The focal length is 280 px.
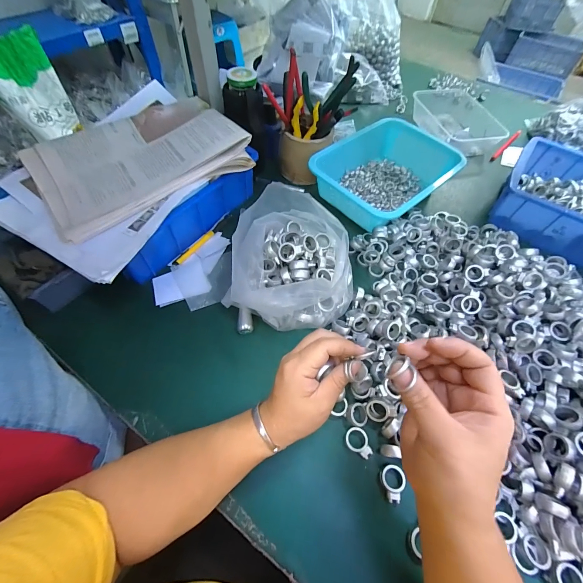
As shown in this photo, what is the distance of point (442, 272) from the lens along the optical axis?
444mm

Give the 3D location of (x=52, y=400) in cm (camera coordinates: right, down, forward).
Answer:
(-25.0, 11.4, 29.4)

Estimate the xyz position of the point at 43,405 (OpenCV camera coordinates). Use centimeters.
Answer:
(-25.1, 11.5, 28.4)

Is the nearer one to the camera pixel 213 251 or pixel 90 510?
pixel 90 510

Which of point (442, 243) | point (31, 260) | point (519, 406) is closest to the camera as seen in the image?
point (519, 406)

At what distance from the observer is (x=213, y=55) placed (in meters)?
0.441

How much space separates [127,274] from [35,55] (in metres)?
1.274

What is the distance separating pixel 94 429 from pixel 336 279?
0.336 meters

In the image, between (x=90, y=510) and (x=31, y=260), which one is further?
(x=31, y=260)

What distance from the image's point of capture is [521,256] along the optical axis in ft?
1.400

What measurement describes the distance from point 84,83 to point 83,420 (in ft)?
6.082

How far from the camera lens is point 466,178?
0.621m

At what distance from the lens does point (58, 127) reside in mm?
1212

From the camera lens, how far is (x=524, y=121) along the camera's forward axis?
0.728 metres

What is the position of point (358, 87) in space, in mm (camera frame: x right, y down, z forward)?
(172, -521, 720)

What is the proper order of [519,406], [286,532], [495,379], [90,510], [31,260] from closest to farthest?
[495,379] < [90,510] < [286,532] < [519,406] < [31,260]

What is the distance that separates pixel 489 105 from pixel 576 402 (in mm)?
828

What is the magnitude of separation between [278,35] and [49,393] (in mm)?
713

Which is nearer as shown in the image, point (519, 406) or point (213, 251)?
point (519, 406)

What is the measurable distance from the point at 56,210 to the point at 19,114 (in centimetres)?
120.1

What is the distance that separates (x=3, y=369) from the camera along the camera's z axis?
10.44 inches

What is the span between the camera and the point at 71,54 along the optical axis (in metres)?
1.330

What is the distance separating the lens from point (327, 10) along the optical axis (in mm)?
551
